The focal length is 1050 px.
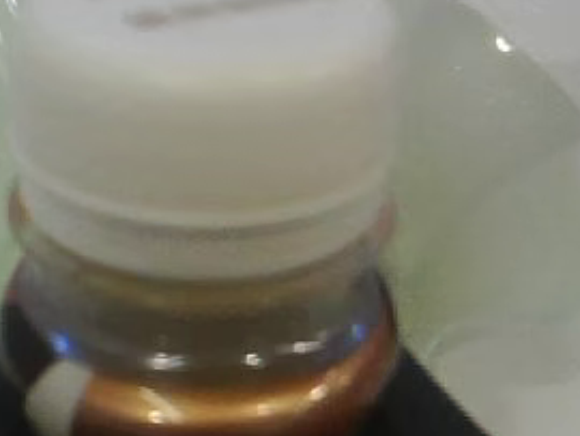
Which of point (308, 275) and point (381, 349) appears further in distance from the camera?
point (381, 349)

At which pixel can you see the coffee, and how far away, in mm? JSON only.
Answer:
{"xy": [205, 379], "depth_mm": 83}

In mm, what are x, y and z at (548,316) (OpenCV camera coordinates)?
(54, 20, 234)

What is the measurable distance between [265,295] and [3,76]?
27.1cm

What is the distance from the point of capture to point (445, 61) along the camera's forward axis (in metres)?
0.32

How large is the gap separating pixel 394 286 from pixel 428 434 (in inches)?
8.30

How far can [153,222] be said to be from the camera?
0.259 ft

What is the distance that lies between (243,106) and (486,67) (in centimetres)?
24.0

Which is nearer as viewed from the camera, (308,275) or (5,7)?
(308,275)

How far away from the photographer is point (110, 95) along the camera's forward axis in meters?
0.08

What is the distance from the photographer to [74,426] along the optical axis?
0.275 ft

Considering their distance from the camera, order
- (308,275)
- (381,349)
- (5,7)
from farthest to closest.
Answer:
(5,7) → (381,349) → (308,275)

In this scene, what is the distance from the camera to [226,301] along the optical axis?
0.271 feet

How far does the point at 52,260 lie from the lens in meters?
0.08

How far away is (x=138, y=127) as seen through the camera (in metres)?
0.08

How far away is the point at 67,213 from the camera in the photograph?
0.08 meters

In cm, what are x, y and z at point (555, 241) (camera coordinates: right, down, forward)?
(6.0, 0.5, 25.2)
